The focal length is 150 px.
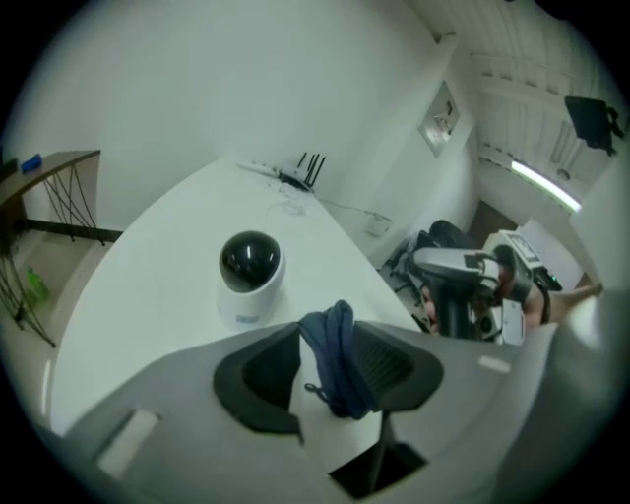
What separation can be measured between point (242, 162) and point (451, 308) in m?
1.048

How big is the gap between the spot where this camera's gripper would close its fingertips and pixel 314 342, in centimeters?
8.4

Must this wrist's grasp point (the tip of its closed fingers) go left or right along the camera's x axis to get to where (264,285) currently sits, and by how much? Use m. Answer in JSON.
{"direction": "left", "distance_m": 0.058}

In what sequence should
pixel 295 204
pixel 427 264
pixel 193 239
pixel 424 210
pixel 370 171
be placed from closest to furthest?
pixel 427 264
pixel 193 239
pixel 295 204
pixel 370 171
pixel 424 210

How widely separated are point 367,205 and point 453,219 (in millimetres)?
2434

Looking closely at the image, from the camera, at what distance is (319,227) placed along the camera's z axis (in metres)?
0.499

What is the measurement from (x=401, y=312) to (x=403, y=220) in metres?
1.411

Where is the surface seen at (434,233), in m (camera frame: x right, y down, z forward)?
(1.194, -0.169, 1.325)

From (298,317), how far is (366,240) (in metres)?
1.338

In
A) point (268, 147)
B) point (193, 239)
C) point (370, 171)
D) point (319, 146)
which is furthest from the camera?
point (370, 171)

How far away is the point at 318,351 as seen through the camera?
0.519 ft

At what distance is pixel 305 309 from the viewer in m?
0.219

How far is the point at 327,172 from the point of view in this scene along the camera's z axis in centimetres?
106.4

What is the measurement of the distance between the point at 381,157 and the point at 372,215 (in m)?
0.480

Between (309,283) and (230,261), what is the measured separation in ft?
0.556

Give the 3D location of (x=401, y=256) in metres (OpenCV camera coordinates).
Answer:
(1.133, 0.093, 1.936)

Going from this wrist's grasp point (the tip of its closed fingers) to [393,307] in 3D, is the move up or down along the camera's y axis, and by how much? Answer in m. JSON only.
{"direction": "down", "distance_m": 0.082}

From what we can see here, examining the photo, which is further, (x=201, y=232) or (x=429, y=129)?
(x=429, y=129)

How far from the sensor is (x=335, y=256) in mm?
390

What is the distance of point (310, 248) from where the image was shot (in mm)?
369

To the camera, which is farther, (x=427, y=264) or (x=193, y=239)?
(x=193, y=239)

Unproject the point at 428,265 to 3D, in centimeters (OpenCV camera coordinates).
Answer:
(11.9, 1.7, 14.2)

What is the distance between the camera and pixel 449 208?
75.97 inches

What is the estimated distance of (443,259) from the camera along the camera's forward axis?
0.441 feet

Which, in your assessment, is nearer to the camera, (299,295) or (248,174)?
(299,295)

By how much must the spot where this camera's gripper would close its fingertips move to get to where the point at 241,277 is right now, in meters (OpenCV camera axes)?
(-0.077, -0.030, 0.009)

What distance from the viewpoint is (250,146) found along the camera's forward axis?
75.8cm
